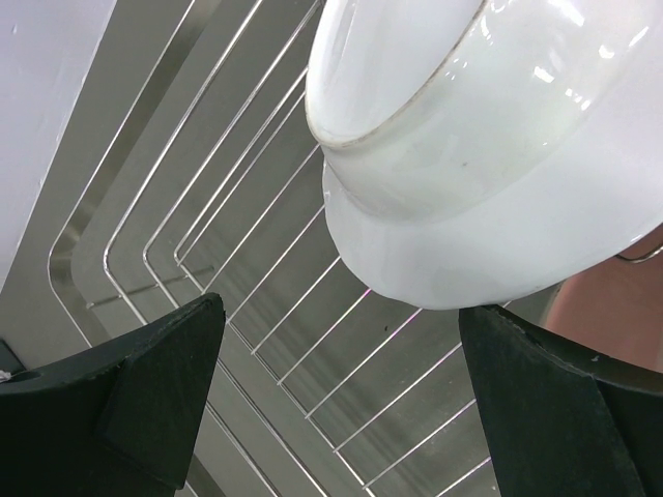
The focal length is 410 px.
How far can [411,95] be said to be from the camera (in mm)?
111

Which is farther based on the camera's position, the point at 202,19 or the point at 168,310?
the point at 168,310

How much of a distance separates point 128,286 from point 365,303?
0.230 meters

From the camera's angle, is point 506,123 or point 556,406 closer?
point 556,406

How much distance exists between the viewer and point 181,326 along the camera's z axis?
0.367 feet

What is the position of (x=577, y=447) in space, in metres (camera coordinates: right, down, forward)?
(0.044, 0.036, 0.073)

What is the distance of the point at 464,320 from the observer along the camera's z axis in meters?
0.141

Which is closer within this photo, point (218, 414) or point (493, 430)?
point (493, 430)

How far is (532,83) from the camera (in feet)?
0.315

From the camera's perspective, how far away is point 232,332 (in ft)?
1.087

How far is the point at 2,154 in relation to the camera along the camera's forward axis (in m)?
0.365

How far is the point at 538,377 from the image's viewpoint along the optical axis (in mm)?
87

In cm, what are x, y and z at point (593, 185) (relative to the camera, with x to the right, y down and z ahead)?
(6.3, -1.6, 9.9)

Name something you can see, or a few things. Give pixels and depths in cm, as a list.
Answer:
- white bowl [487, 186]: 11.1 cm
- dish rack [136, 260]: 36.6 cm

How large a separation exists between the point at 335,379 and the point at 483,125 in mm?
238

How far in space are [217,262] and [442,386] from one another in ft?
0.648

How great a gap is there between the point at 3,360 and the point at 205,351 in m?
0.464

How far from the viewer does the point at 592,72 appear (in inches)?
3.67
